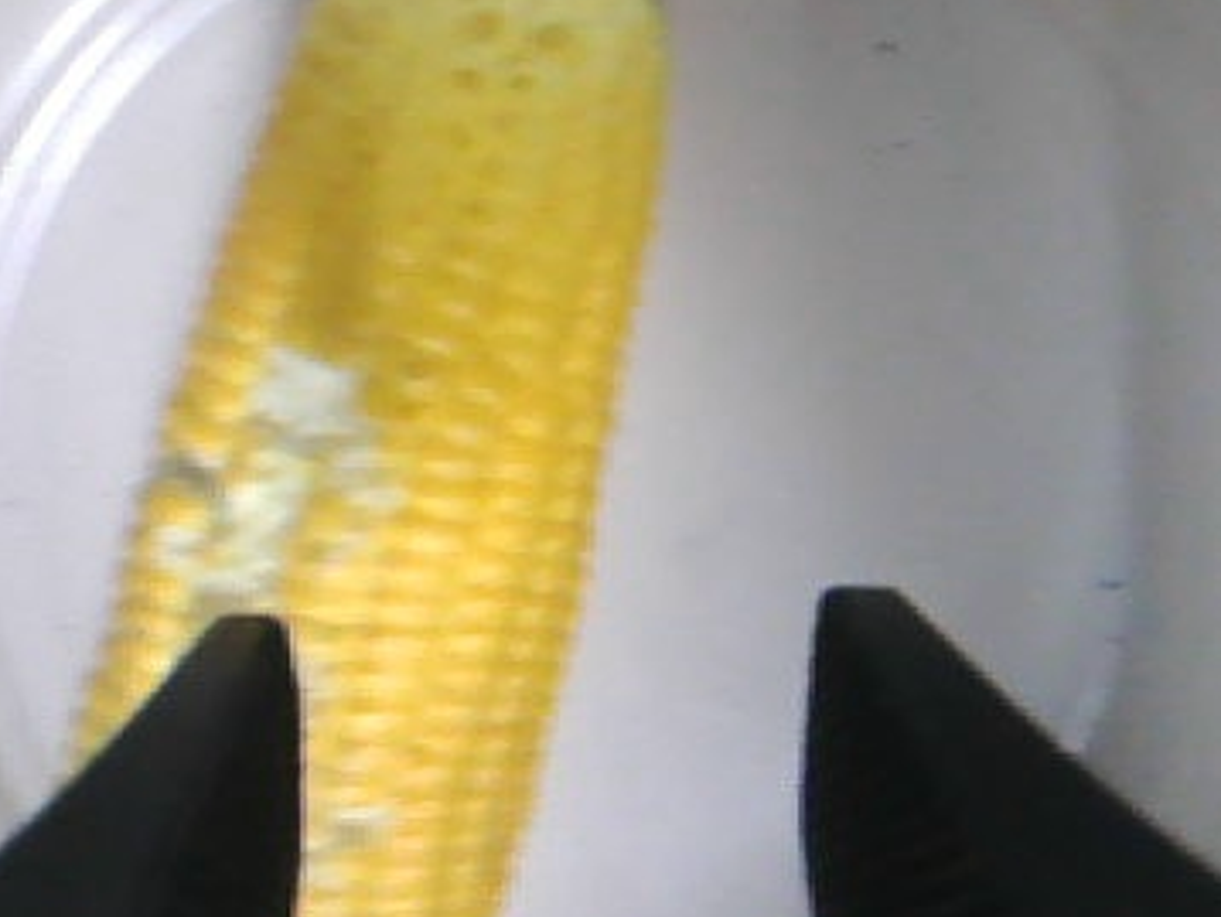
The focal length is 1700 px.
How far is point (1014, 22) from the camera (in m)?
0.169
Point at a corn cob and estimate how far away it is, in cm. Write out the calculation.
Pixel: (431, 393)
Edge pixels: (189, 369), (597, 482)
Size in pixels = √((597 − 189)² + (482 − 369)²) = 423 px
Actual size ≈ 4.4 cm
Depth = focal length × actual size ÷ size in pixels = 1700 × 4.4 ÷ 423 = 17.7 cm
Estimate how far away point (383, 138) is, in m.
0.163
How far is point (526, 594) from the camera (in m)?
0.170
